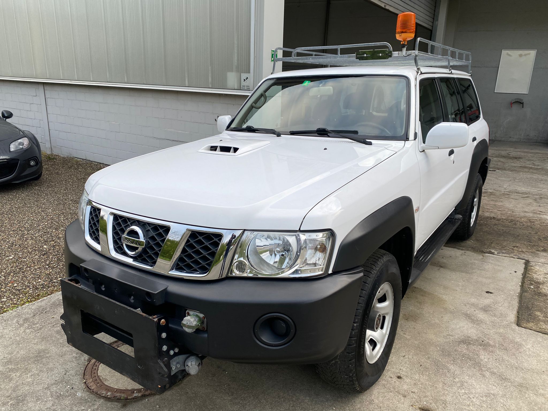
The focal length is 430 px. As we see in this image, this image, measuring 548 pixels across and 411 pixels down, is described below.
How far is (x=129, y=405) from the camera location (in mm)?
2361

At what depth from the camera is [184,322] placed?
6.06ft

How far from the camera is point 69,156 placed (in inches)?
376

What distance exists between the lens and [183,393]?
247cm

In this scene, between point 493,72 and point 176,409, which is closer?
point 176,409

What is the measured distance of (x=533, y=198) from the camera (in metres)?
6.79

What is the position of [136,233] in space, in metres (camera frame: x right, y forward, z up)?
(-0.67, 2.06, -0.14)

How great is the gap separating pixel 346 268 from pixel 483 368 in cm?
143

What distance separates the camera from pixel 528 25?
1253 cm

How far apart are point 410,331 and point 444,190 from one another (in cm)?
119

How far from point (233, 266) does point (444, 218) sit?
254 cm

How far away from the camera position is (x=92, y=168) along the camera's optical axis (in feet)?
28.0

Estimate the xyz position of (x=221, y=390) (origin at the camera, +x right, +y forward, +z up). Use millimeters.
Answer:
(-305, 2498, -1085)

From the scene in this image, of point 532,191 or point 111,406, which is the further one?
point 532,191

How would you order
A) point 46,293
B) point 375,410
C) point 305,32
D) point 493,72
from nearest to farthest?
1. point 375,410
2. point 46,293
3. point 493,72
4. point 305,32

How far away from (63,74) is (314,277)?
357 inches

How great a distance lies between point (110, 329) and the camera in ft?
6.85

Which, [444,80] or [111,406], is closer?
[111,406]

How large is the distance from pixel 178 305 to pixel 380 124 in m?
1.95

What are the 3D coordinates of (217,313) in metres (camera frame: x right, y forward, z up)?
(-0.24, 1.81, -0.46)

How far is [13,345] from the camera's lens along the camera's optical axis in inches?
113

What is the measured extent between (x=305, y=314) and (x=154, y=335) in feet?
2.15

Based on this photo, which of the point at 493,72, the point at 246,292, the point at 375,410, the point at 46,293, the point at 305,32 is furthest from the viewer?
the point at 305,32
